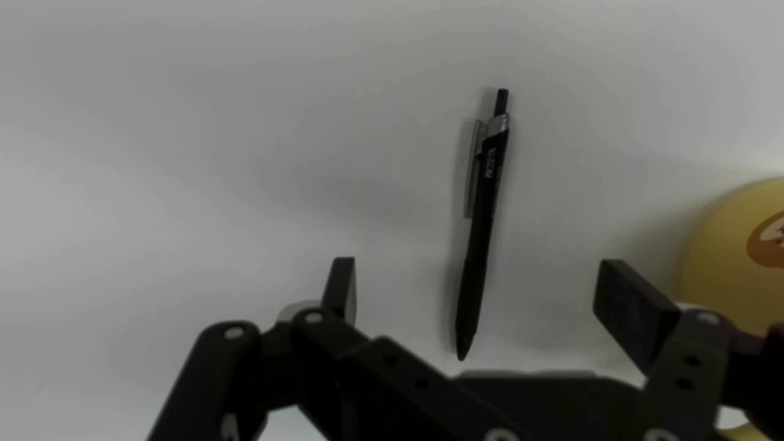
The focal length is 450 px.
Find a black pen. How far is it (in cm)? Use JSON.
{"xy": [491, 133], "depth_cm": 20.2}
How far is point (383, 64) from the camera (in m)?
0.196
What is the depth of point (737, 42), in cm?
18.6
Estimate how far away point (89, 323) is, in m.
0.255
